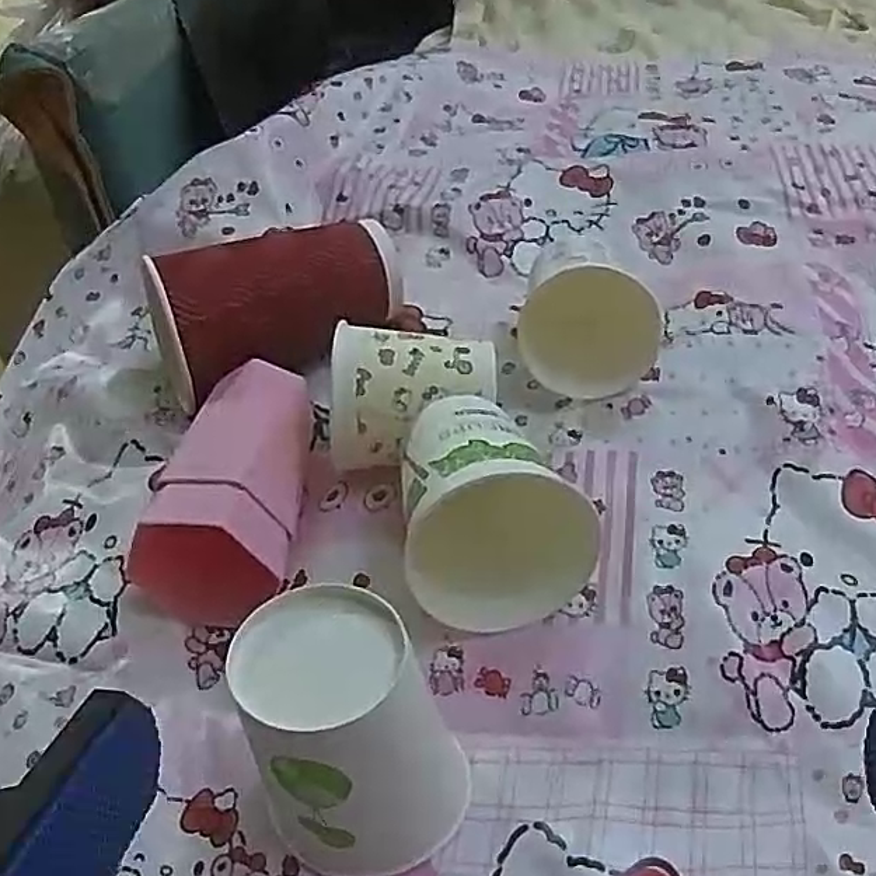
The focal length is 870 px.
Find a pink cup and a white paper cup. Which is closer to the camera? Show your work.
Pink cup: pixel (222, 509), depth ≈ 32.0 cm
White paper cup: pixel (362, 768), depth ≈ 22.2 cm
Compare the depths: 22.2 < 32.0
Closer: white paper cup
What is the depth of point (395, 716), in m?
0.23
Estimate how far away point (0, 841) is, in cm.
7.5
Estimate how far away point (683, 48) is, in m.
0.89
